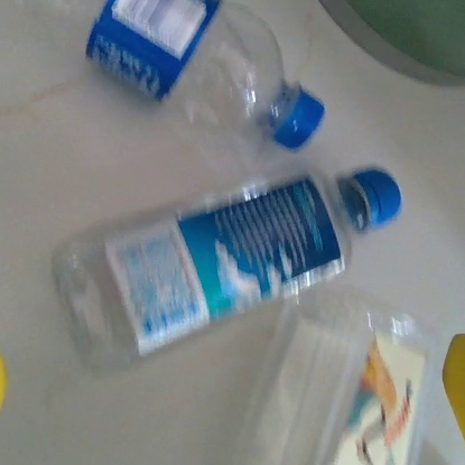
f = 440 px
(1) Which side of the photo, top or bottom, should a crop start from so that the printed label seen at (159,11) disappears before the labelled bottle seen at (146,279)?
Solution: top
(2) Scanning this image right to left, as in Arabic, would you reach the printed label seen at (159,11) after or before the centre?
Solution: after
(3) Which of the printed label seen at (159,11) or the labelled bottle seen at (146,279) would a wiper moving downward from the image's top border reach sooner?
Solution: the printed label
